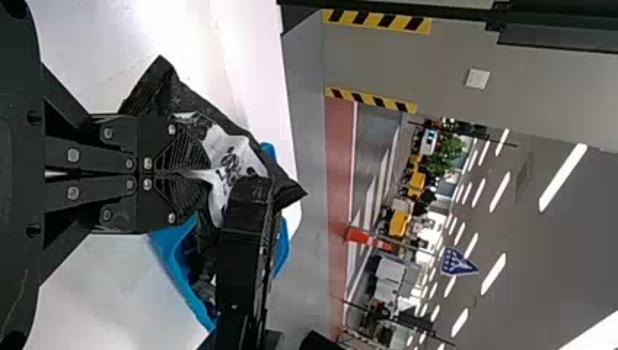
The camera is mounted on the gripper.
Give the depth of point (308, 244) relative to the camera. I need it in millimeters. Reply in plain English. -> Point (308, 244) is at a depth of 3605 millimeters.
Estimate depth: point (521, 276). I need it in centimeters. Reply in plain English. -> From the viewpoint of this photo, point (521, 276) is 442.0 centimeters away.
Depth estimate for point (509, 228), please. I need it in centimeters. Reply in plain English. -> Seen from the camera, point (509, 228) lies at a depth of 523.3 centimeters.
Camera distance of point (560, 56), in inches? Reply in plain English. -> The range from the camera to point (560, 56) is 73.7 inches.
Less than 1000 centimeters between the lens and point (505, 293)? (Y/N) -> Y.
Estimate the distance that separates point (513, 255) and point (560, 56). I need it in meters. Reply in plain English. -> Straight-line distance, point (513, 255) to point (560, 56): 3.924 meters.
